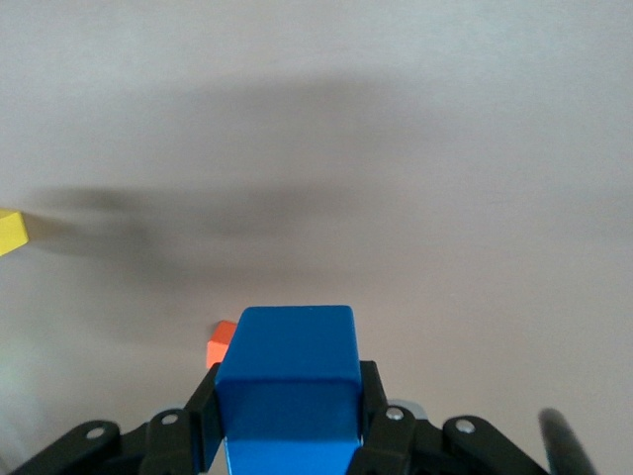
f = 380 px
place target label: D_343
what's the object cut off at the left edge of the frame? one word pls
Block
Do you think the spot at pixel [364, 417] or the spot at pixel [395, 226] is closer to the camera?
The spot at pixel [364, 417]
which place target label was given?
It's D_343
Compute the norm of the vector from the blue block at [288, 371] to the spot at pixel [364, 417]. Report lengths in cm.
Around 2.9 cm
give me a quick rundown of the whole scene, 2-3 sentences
Wrist view over a plain light grey surface with soft shadows across it. Black gripper fingers at the bottom are around a blue block, with an orange block partly hidden behind it. A yellow block is cut off at the left edge, and a dark rounded thing pokes in at the bottom right.
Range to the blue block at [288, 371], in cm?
Around 13.0 cm
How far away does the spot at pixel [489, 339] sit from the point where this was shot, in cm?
Around 50.6 cm
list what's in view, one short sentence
A blue block, an orange block, a yellow block, black gripper fingers with screws, and a dark rounded thing on a grey surface.
